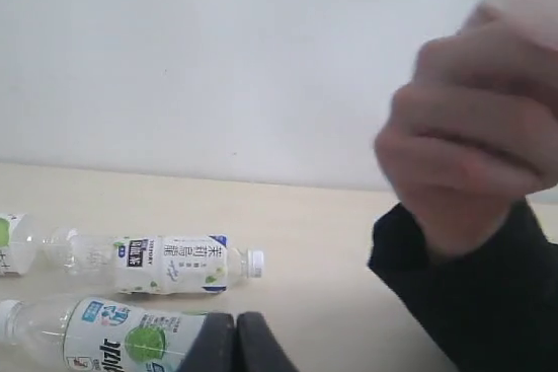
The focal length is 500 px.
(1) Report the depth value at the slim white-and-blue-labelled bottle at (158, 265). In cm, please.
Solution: 52.2 cm
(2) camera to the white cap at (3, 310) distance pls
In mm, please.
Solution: 467 mm
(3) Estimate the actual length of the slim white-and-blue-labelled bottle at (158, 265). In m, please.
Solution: 0.248 m
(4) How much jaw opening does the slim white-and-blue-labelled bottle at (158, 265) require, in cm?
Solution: 6.1 cm
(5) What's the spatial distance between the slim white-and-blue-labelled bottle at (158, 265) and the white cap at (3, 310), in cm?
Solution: 15.0 cm
